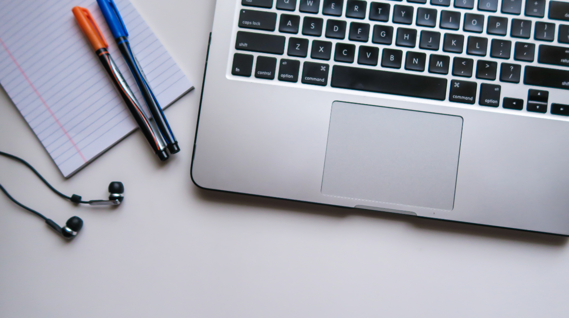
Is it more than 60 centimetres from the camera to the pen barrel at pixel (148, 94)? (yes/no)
no

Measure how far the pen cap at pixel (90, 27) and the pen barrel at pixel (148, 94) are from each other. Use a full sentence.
The Euclidean distance from the pen cap at pixel (90, 27) to the pen barrel at pixel (148, 94) measures 7.9 centimetres.

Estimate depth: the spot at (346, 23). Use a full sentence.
The photo places the spot at (346, 23) at a depth of 32.7 centimetres.

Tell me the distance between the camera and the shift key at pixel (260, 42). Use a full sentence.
The depth of the shift key at pixel (260, 42) is 32.6 centimetres.

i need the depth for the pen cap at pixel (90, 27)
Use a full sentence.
The estimated depth of the pen cap at pixel (90, 27) from the camera is 34.7 centimetres.

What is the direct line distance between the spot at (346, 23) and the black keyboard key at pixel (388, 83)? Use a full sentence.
The distance separating the spot at (346, 23) and the black keyboard key at pixel (388, 83) is roughly 6.0 centimetres.

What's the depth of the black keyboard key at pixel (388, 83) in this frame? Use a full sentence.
The estimated depth of the black keyboard key at pixel (388, 83) from the camera is 32.7 centimetres.

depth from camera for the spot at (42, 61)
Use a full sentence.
The depth of the spot at (42, 61) is 35.8 centimetres.

